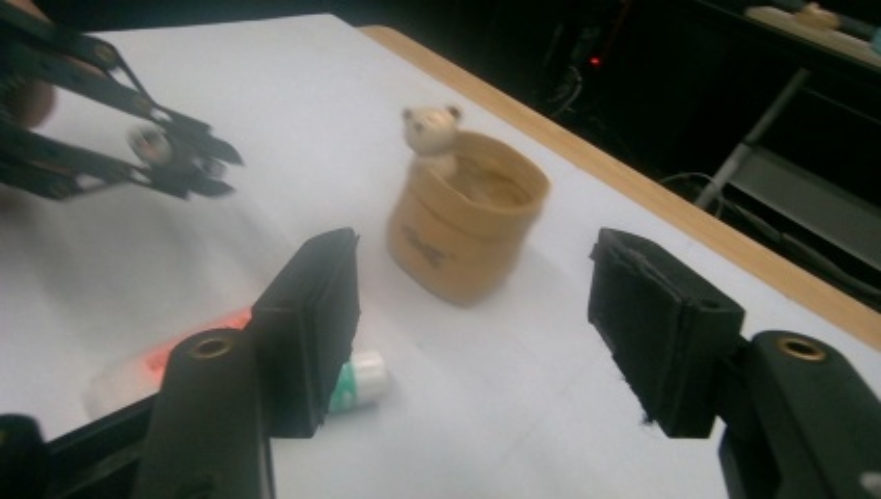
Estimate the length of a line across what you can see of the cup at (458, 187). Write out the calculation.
Real size ≈ 9.6 cm
Opposite edges: (414, 277), (485, 136)
Size in the image = √((485 - 414)² + (277 - 136)²) = 158 px
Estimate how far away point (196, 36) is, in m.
0.46
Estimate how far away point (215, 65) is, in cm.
42.7
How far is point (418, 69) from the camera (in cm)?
52.2
